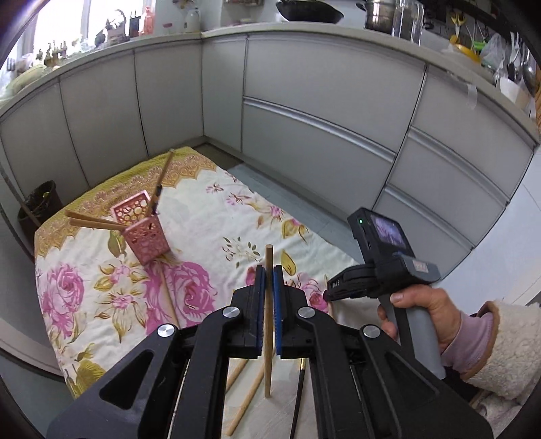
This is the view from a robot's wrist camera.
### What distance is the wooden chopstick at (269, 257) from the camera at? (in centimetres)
Roughly 13.2 centimetres.

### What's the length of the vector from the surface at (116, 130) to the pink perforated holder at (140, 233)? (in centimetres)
Roughly 90.7 centimetres.

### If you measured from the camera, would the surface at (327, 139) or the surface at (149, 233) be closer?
The surface at (149, 233).

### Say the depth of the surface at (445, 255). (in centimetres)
Roughly 56.5 centimetres.

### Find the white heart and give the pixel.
Can't see any white heart.

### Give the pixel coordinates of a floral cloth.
(210, 216)

